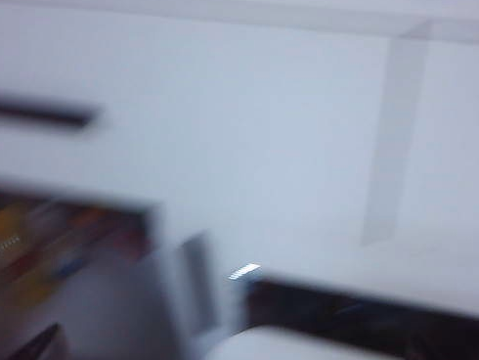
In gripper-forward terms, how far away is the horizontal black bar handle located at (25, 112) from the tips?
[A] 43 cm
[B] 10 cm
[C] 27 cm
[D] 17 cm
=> C
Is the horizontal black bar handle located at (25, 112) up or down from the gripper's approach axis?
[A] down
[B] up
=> A
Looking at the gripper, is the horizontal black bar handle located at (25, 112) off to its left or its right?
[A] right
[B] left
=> B
